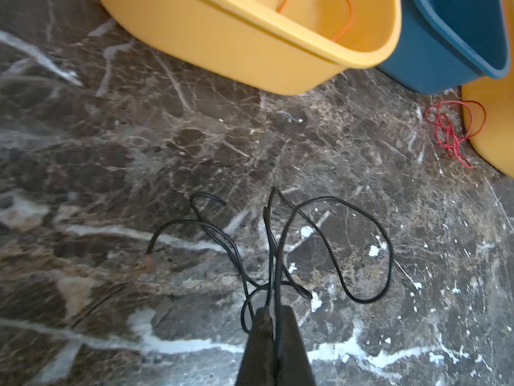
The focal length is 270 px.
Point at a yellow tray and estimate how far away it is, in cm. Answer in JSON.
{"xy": [207, 18], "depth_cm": 10.9}
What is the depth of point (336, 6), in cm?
19.2
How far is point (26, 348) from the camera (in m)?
0.099
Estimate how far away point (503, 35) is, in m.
0.248
